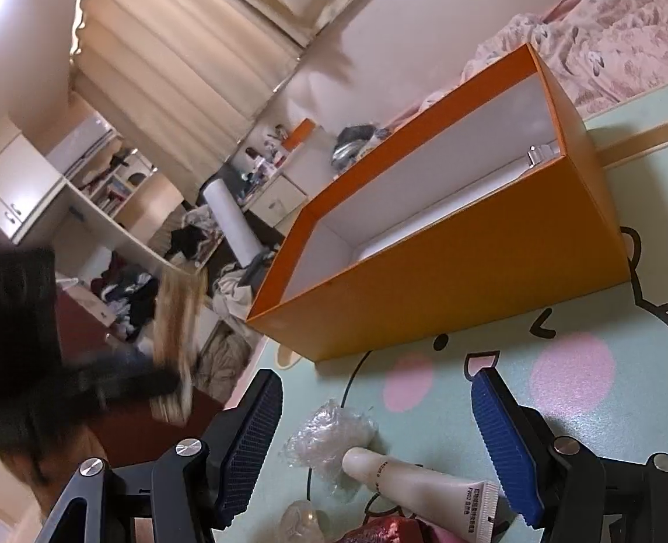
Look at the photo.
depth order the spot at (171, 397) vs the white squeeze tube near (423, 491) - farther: The spot at (171, 397).
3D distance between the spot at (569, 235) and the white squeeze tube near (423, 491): 0.111 m.
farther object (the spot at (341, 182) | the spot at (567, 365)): The spot at (341, 182).
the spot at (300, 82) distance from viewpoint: 1.624 m.
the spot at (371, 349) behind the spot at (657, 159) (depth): 0.111 m.
